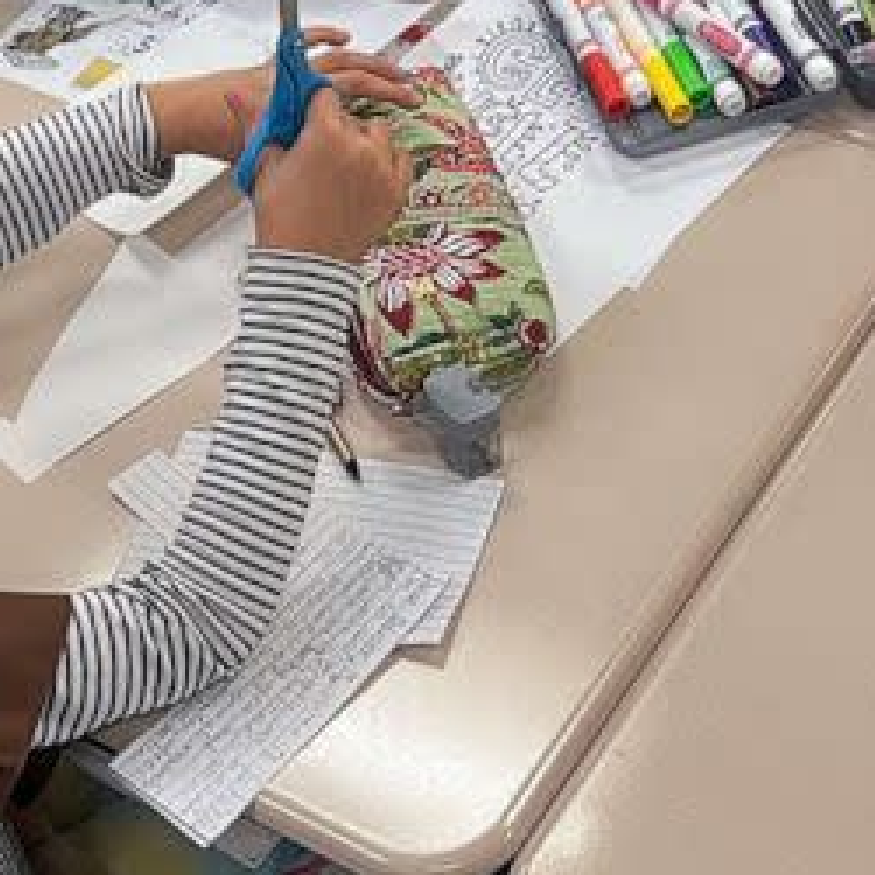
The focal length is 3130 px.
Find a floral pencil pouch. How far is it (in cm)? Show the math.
Location: (449, 264)
Endpoints: (407, 407), (446, 75)
Apparent size = √((446 − 407)² + (407 − 75)²) = 334 px
Actual size ≈ 19.0 cm
Depth = focal length × actual size ÷ apparent size = 3130 × 19.0 ÷ 334 = 178.1 cm
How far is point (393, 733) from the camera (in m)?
1.680
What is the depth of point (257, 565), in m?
1.709
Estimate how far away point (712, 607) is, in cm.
169.7
